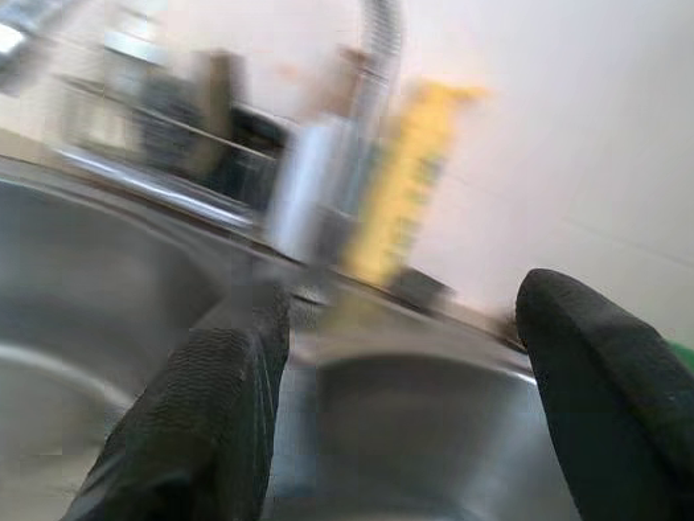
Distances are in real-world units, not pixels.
d(pixel (313, 374), pixel (46, 128)) ... 0.43 m
nearer the camera, pixel (222, 385) or pixel (46, 128) ... pixel (222, 385)
Euclidean pixel (389, 177)–pixel (290, 135) ... 0.11 m
range to pixel (200, 345) ... 0.07 m
range to pixel (389, 177) ... 0.46 m
